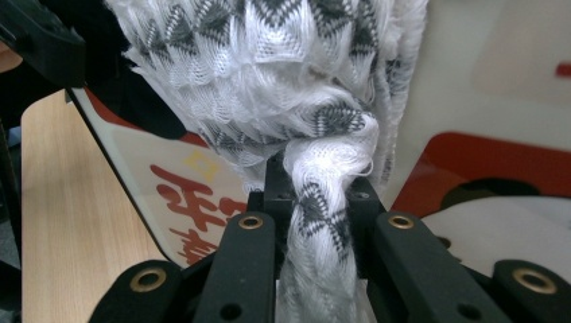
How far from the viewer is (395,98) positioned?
0.239 feet

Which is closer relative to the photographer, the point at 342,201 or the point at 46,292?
the point at 342,201

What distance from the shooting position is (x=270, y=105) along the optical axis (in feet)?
0.243

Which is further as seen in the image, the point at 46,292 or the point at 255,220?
the point at 46,292

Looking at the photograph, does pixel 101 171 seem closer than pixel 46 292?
No

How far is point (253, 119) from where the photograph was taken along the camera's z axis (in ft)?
0.261

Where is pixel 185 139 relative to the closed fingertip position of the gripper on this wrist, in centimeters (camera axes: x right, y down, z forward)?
(-5.5, -1.7, 2.3)

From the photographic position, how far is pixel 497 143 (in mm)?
83

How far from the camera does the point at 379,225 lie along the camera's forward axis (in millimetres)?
69

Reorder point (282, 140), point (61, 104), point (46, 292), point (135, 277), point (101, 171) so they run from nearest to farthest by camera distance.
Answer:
point (135, 277) < point (282, 140) < point (46, 292) < point (101, 171) < point (61, 104)

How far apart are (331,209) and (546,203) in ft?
0.236

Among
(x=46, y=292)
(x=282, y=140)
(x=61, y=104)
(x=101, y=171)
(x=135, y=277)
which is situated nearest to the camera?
(x=135, y=277)

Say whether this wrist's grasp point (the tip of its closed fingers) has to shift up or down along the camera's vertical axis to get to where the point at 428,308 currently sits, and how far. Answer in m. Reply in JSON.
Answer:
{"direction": "down", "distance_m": 0.018}

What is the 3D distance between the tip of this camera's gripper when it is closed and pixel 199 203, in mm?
81

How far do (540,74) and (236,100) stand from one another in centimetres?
7.6

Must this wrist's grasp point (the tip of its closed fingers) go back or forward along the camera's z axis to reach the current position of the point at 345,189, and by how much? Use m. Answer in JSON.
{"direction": "back", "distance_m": 0.037}

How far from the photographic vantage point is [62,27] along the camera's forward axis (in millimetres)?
109

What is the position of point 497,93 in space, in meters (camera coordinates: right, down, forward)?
(0.055, -0.018, 0.075)

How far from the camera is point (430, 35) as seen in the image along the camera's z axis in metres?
0.061

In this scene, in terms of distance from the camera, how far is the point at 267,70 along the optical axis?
0.228ft

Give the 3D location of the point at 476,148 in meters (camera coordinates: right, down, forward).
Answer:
(0.057, -0.004, 0.087)

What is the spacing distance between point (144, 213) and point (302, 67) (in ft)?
0.594

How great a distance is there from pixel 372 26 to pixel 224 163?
91mm

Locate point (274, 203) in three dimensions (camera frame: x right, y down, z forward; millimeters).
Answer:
(-3, 11, 77)

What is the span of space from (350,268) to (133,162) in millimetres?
141

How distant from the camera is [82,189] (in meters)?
0.315
